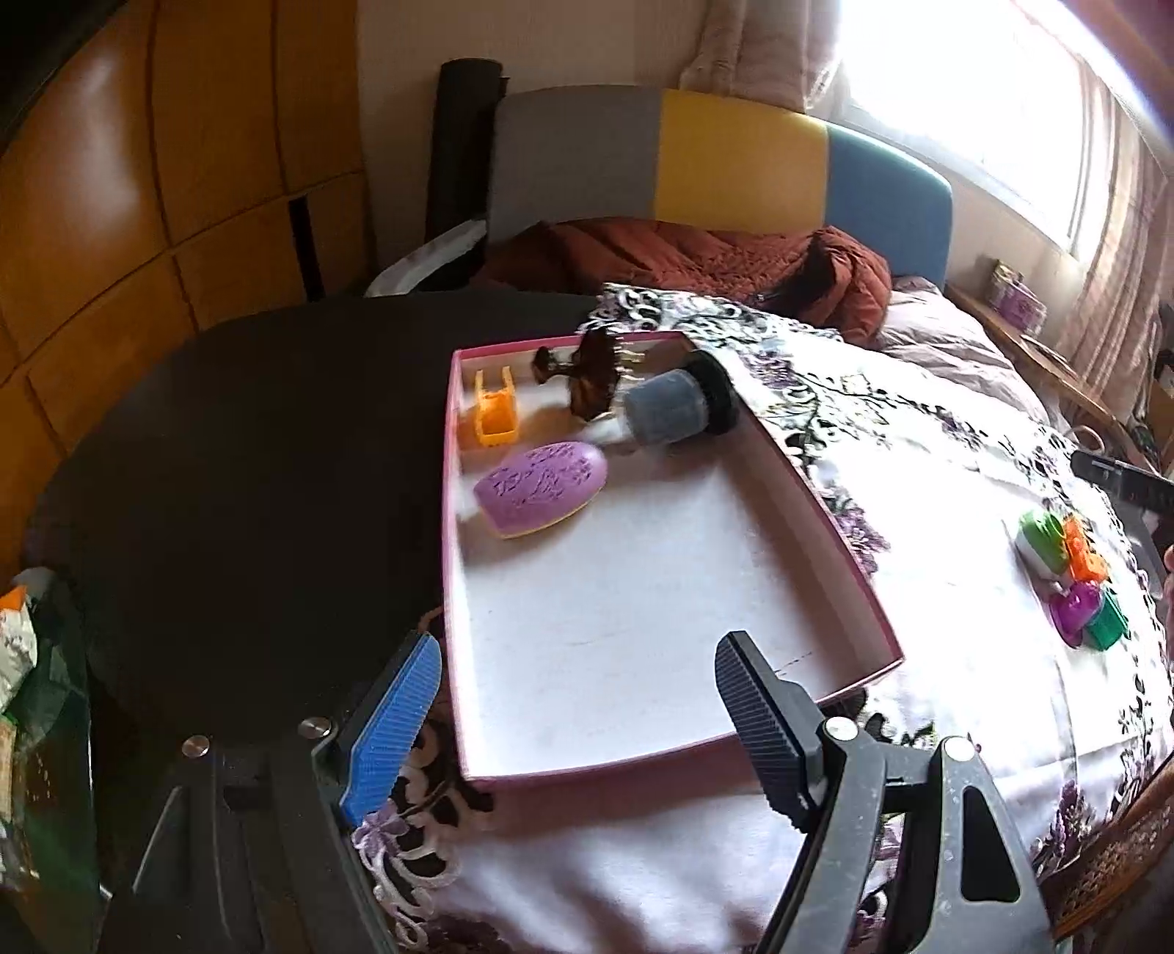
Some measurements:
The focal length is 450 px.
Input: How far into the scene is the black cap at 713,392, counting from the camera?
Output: 25.0 cm
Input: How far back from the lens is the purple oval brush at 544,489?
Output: 21.9 cm
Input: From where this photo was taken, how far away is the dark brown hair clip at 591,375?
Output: 26.9 cm
